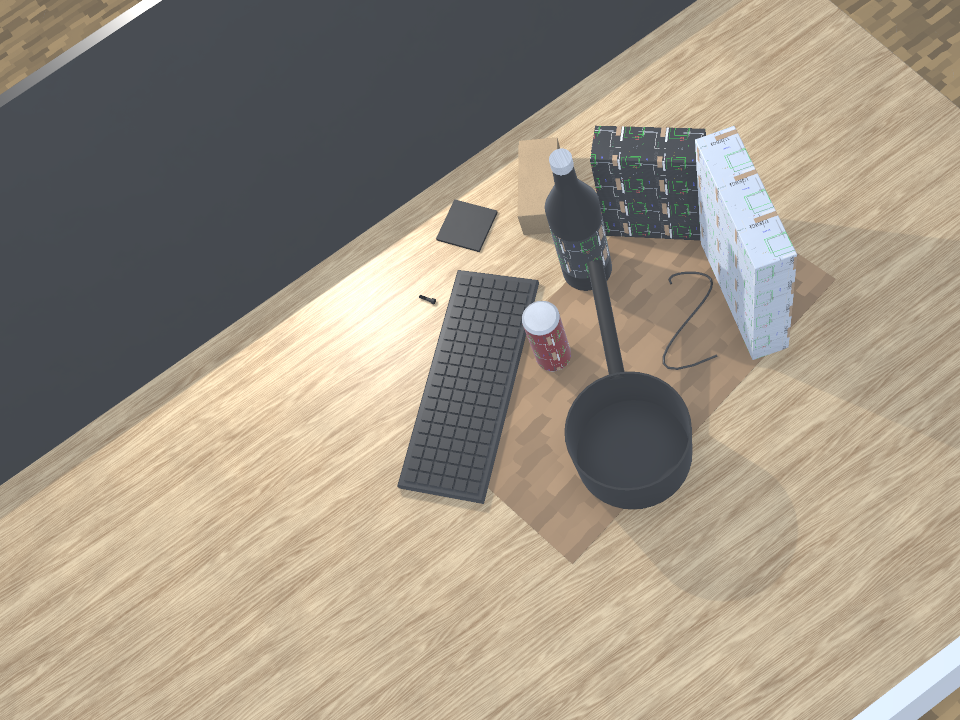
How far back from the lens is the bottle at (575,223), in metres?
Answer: 1.59 m
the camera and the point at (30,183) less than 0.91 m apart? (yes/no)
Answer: no
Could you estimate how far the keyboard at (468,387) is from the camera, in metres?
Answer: 1.71 m
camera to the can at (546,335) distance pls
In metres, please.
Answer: 1.60 m
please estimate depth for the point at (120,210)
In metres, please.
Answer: 1.78 m
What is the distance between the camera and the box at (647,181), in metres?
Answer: 1.63 m
